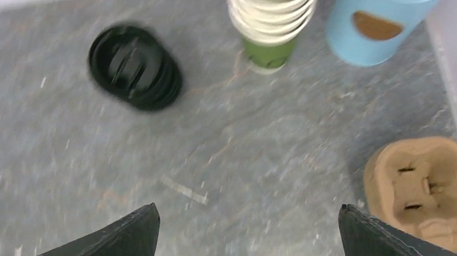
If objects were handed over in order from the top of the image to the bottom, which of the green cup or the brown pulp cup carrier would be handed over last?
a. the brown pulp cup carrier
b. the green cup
a.

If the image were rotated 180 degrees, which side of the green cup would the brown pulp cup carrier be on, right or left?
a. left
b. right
a.

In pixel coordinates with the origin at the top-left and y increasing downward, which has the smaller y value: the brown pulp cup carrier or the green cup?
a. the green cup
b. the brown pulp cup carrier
a.

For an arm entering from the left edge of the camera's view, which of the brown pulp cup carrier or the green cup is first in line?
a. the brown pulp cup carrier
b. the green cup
b.

